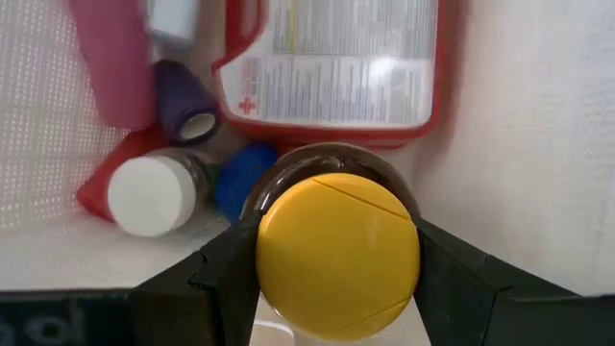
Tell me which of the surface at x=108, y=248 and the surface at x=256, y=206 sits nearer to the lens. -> the surface at x=256, y=206
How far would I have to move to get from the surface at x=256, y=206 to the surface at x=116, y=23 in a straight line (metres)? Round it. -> 0.20 m
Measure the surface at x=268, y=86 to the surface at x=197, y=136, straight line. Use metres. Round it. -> 0.07 m
